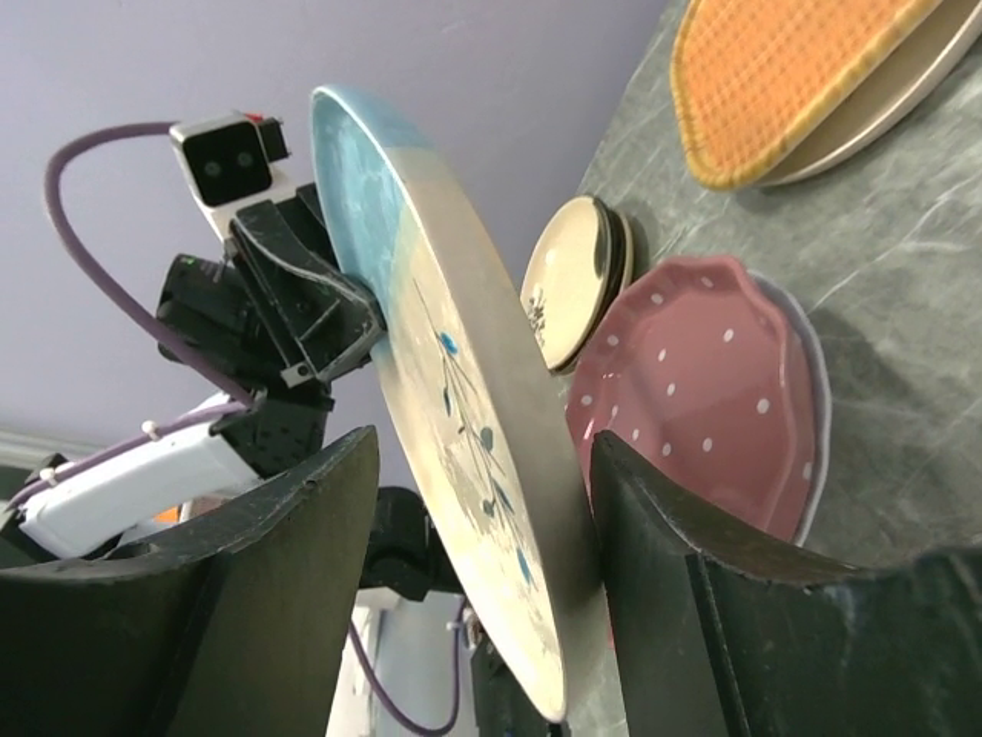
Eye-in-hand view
(1) Would the gripper have to move left or right to meet the speckled pink plate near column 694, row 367?
Solution: right
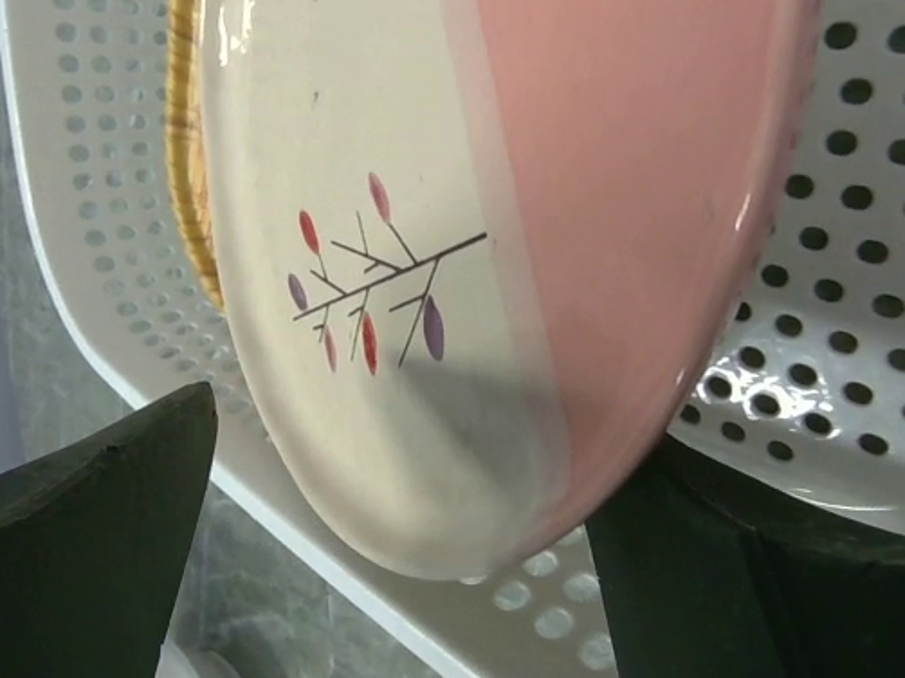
(2) Would the gripper have to move left or right to meet the pink plate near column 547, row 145?
Solution: right
